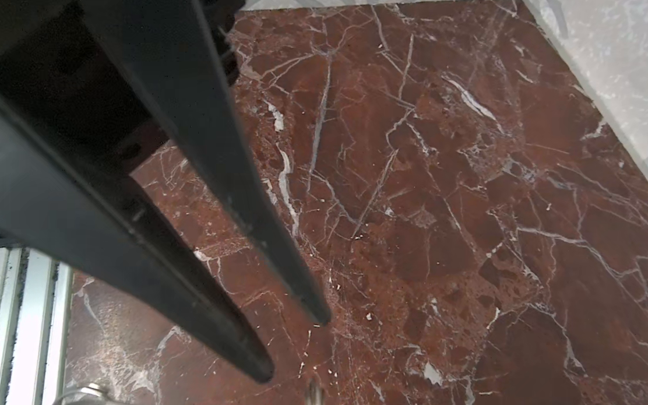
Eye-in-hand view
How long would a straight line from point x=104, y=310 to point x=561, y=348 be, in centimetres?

About 46.2 centimetres.

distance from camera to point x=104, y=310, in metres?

About 0.374 metres.

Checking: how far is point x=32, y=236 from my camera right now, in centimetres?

About 7.2 centimetres.

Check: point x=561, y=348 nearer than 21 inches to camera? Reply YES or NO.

YES.

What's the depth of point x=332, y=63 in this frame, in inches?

About 23.3 inches.

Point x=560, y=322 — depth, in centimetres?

About 41.8 centimetres.

